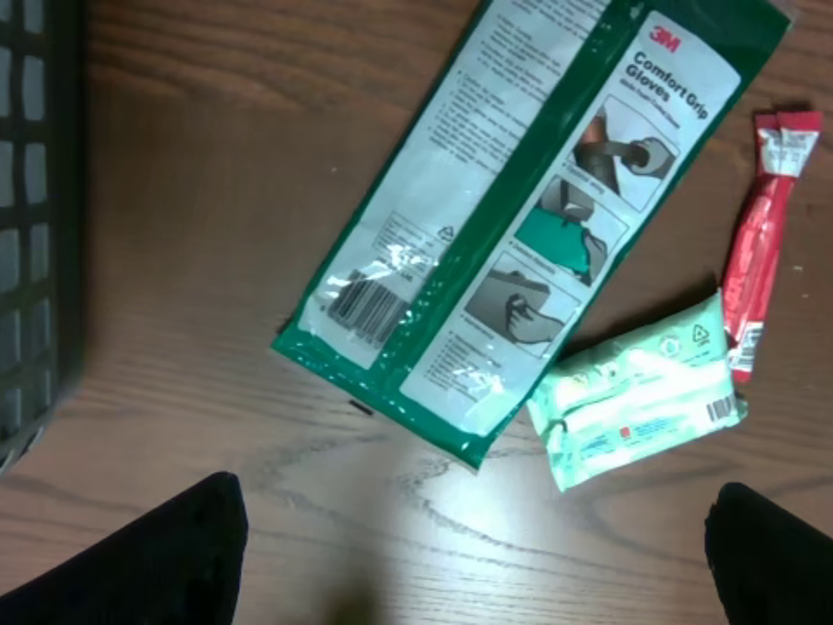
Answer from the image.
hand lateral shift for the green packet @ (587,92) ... right 0.053 m
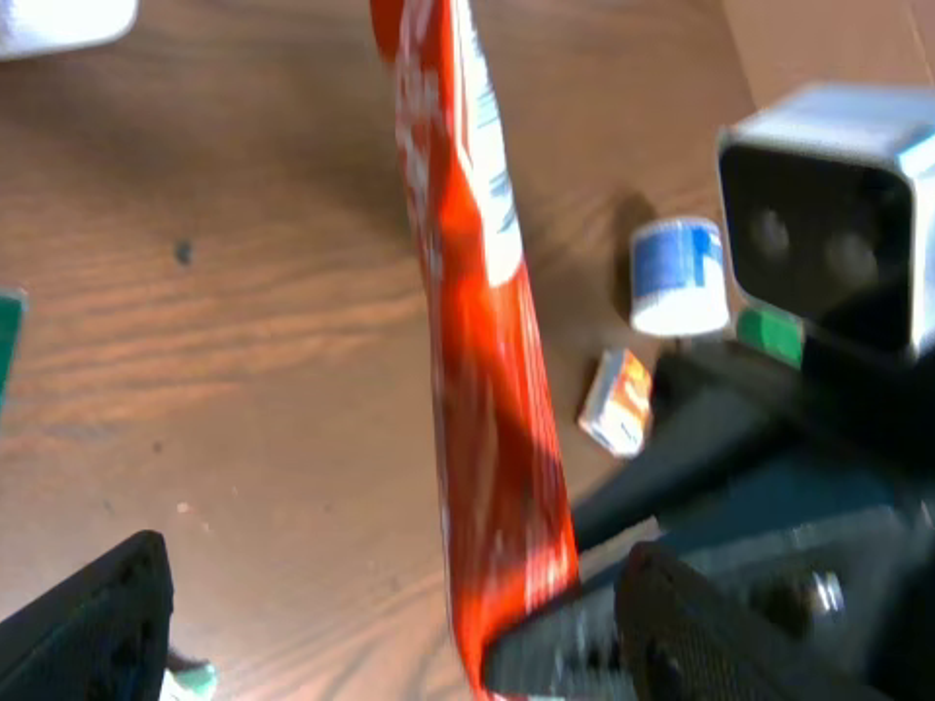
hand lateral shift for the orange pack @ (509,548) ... right 0.020 m
